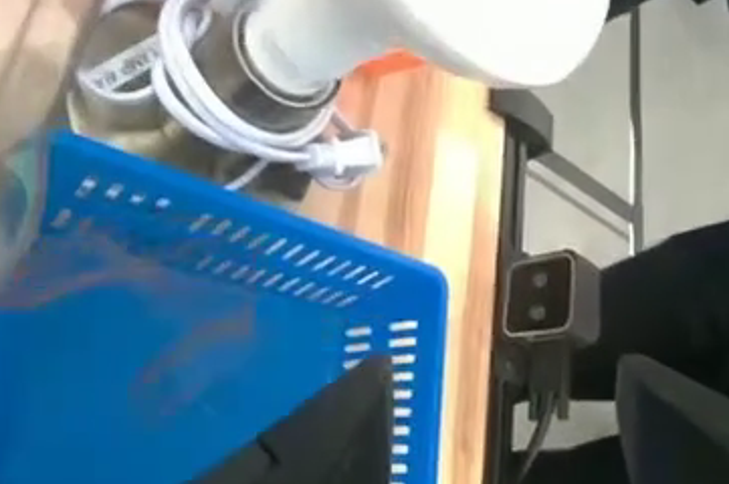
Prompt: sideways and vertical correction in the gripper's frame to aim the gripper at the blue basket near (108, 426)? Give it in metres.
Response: left by 0.128, down by 0.070

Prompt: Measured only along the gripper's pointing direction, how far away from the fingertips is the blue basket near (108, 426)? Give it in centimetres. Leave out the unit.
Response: 9.2

